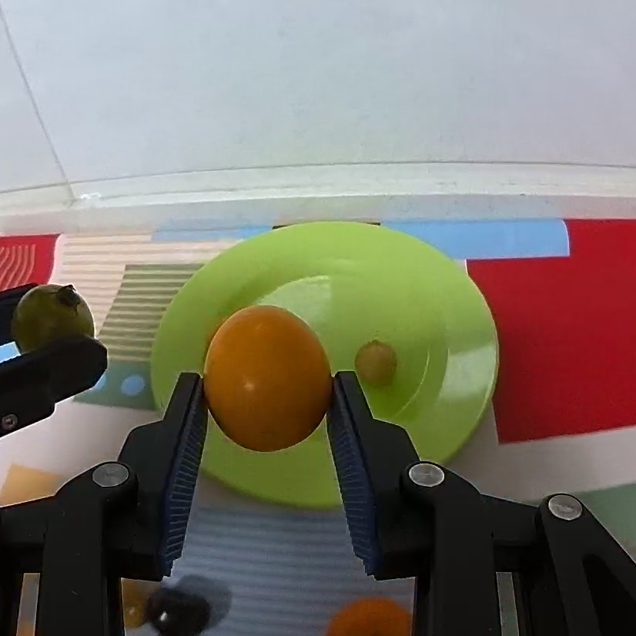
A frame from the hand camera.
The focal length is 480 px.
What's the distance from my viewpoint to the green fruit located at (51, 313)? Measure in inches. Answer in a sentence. The green fruit located at (51, 313) sits about 5.3 inches away.
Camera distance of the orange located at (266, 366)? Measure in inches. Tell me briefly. Maybe 4.1 inches.
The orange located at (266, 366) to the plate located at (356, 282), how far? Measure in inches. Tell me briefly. Somewhere around 9.3 inches.
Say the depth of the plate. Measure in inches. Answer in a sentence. It's 13.1 inches away.
